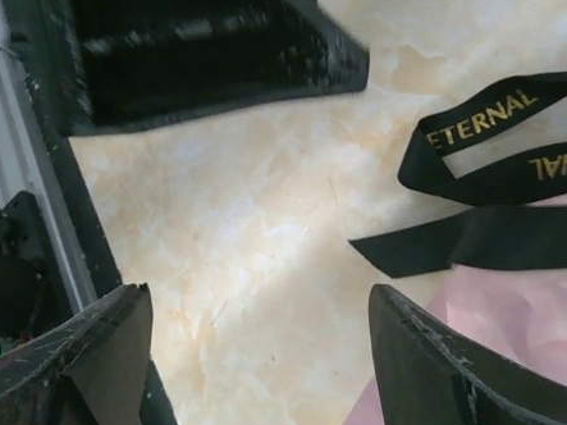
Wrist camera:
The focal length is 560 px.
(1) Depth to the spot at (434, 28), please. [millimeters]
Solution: 330 millimeters
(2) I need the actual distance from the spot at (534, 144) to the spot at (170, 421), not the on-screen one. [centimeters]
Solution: 26.6 centimeters
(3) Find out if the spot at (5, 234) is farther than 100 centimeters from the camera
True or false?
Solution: False
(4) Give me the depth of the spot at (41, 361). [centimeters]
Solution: 8.9 centimeters
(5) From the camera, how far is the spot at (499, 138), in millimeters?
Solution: 290 millimeters
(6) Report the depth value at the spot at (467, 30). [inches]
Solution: 12.5 inches
